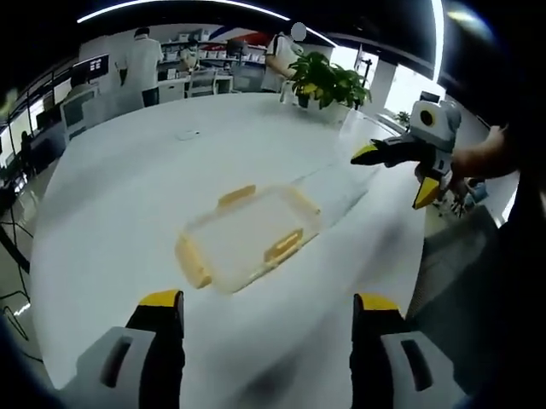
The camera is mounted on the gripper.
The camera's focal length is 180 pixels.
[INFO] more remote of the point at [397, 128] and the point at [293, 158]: the point at [397, 128]
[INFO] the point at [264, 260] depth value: 207mm
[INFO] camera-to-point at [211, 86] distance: 2436mm
